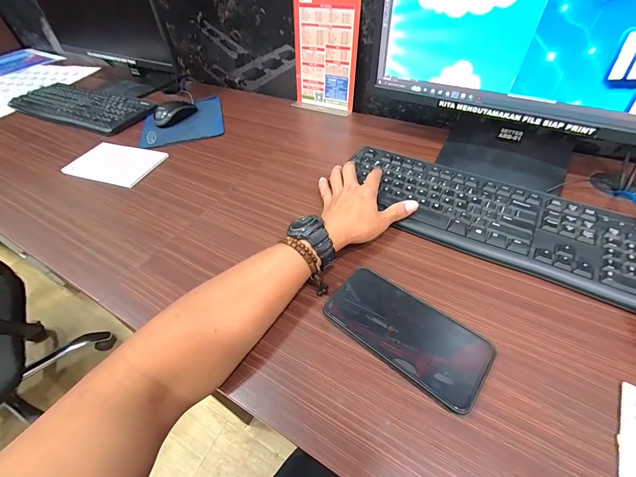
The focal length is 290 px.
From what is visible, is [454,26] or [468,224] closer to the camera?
[468,224]

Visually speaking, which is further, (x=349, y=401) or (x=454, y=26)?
(x=454, y=26)

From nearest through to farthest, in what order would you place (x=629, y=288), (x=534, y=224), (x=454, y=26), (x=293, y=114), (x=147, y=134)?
(x=629, y=288)
(x=534, y=224)
(x=454, y=26)
(x=147, y=134)
(x=293, y=114)

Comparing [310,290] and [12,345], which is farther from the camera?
[12,345]

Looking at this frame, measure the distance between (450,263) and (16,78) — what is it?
1.493m

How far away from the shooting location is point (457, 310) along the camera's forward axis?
12.73 inches

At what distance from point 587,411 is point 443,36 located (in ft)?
1.617

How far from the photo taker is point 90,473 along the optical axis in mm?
175

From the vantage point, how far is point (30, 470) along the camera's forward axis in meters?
0.166

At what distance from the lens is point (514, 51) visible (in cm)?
39.6

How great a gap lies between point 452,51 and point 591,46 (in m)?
0.165

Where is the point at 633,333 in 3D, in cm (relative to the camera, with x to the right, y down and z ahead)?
(32.1, 9.7, 29.1)

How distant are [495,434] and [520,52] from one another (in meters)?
0.464

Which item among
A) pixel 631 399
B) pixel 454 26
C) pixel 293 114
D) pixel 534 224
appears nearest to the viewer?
pixel 631 399

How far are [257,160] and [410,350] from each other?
417 mm

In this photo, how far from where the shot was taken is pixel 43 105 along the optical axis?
716mm

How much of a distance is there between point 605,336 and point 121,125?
92.7 cm

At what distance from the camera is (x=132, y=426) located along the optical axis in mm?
203

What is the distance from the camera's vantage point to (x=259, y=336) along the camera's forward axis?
0.960ft

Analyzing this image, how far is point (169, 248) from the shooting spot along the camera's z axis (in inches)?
16.07

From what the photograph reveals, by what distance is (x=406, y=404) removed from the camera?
261 millimetres

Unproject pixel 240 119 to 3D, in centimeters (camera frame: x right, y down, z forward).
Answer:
(-18.5, -28.4, 68.2)

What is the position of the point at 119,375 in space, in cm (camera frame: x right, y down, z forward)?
(-15.5, 10.7, 22.4)
